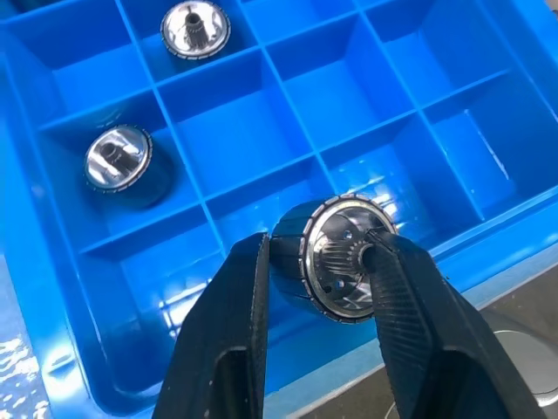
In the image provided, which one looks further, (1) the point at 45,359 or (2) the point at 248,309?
(1) the point at 45,359

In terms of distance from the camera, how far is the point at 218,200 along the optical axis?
142 millimetres

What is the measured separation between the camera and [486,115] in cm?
17.3

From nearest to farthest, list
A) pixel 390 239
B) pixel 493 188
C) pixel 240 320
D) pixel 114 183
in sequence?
pixel 240 320 → pixel 390 239 → pixel 114 183 → pixel 493 188

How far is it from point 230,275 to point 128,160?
92 millimetres

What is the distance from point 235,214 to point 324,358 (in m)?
0.080

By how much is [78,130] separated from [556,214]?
0.636 feet

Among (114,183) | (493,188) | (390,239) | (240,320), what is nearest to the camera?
(240,320)

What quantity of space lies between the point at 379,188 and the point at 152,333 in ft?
0.419

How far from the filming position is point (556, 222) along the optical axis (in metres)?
0.124

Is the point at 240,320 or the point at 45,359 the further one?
the point at 45,359

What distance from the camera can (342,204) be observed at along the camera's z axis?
100 millimetres

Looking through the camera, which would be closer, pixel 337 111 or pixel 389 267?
pixel 389 267

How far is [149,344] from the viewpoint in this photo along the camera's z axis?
0.148 meters

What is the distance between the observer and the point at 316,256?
97 mm

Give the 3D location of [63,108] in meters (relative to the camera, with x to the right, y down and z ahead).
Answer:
(-0.108, -0.052, 0.168)

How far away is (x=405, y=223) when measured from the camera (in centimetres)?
16.9

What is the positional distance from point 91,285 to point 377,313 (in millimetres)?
103

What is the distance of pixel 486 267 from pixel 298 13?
16.1cm

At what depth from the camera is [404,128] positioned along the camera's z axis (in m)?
0.162

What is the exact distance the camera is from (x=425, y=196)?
167mm

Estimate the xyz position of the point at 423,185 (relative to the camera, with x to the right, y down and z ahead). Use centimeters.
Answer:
(7.0, -1.3, 16.6)

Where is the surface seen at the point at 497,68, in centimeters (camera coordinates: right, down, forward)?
(10.2, -6.7, 15.8)
